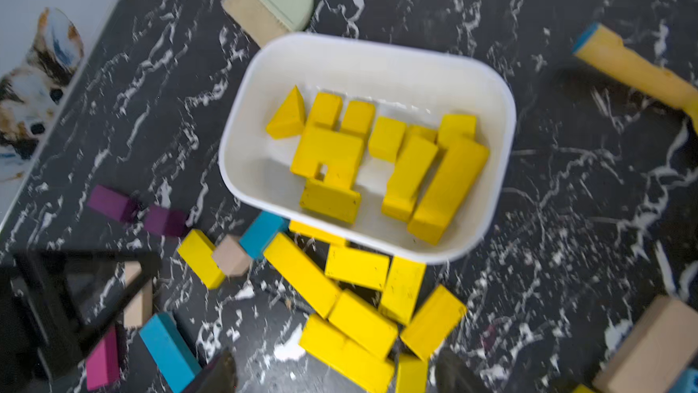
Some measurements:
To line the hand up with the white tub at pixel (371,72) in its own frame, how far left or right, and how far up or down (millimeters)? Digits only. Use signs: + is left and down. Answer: (-32, -84)
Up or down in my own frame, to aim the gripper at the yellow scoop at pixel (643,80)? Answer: up
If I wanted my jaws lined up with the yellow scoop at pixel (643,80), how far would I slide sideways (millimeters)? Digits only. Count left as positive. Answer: -270
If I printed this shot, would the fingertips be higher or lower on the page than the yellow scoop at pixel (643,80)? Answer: lower
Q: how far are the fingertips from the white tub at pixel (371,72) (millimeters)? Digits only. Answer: 251
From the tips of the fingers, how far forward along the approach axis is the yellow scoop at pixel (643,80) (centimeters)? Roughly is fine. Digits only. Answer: 20
